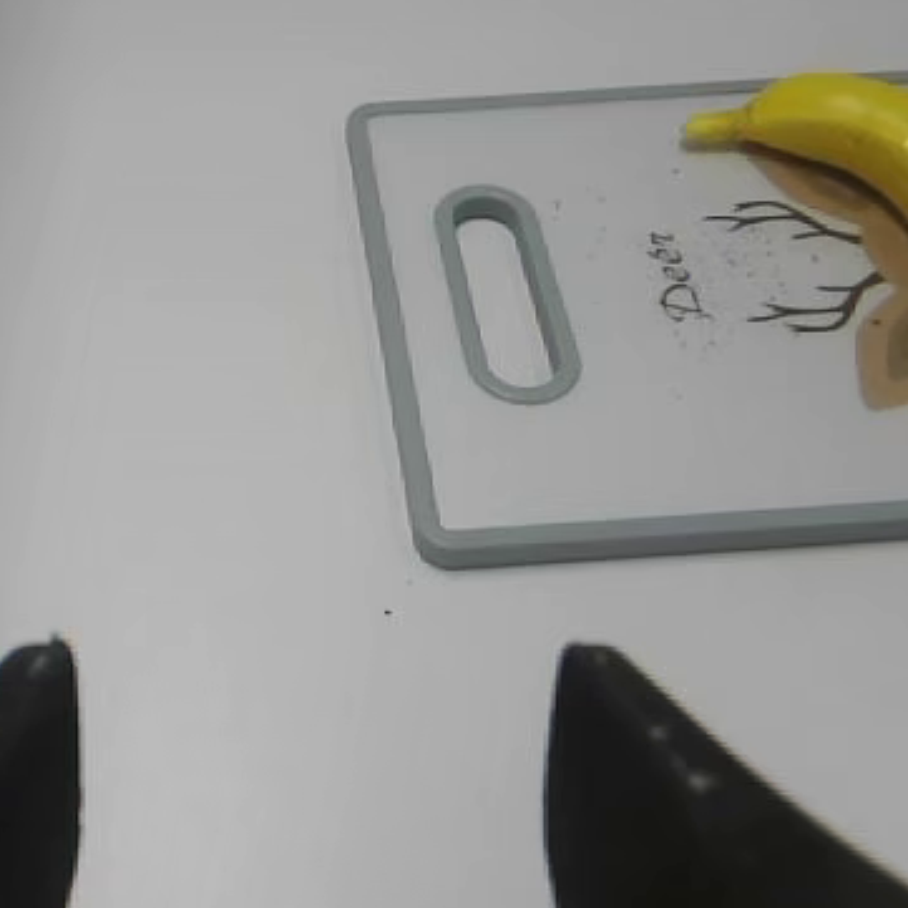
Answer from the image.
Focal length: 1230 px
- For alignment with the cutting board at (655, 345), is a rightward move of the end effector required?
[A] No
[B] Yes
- B
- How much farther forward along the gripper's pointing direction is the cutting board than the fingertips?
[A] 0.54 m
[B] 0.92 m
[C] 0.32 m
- C
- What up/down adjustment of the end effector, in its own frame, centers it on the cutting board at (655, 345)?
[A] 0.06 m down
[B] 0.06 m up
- A
